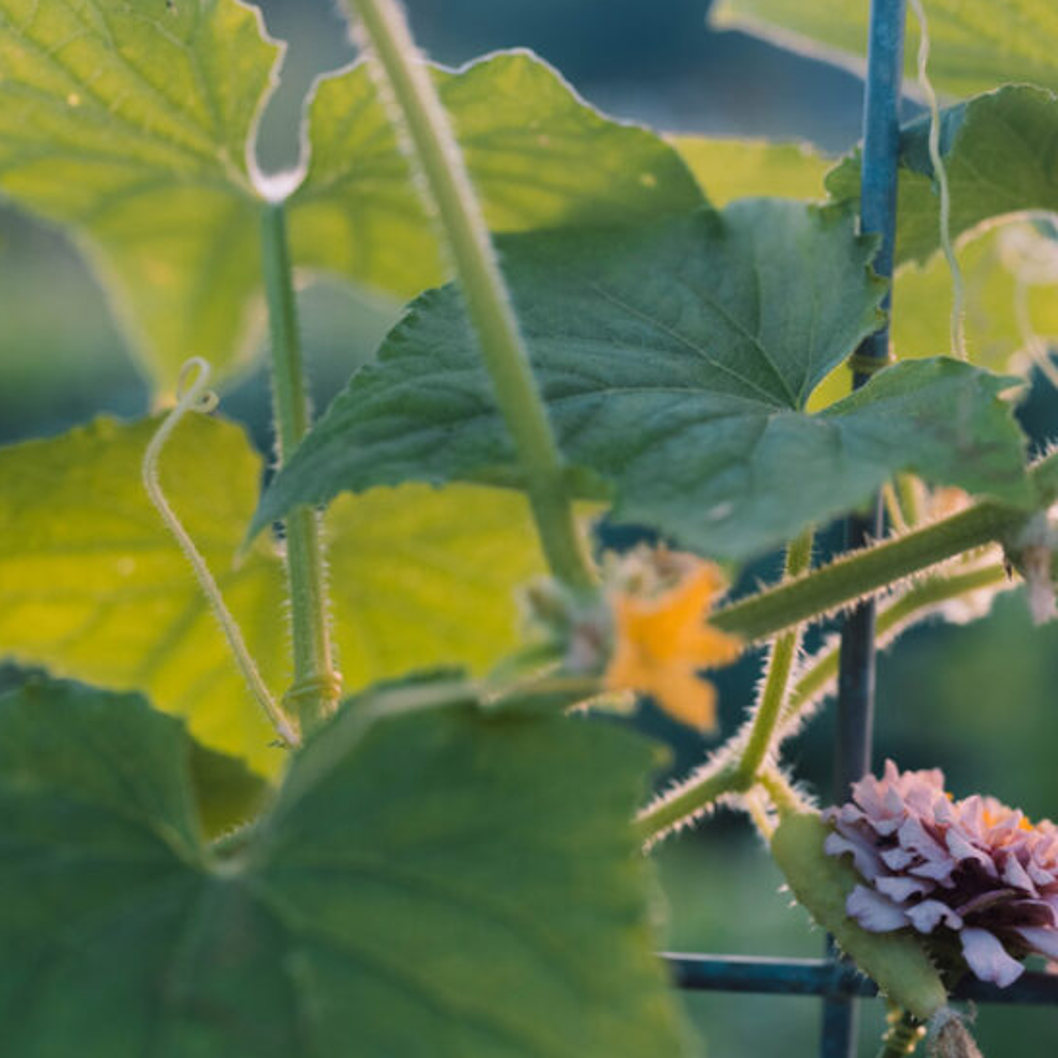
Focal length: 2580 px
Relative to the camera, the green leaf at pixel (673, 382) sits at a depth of 0.443 m.
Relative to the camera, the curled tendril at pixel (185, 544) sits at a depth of 0.457 m.
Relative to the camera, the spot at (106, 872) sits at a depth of 0.386 m.
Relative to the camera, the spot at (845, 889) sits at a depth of 0.443 m.
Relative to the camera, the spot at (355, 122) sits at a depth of 0.514 m.
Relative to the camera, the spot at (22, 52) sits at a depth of 0.483 m.
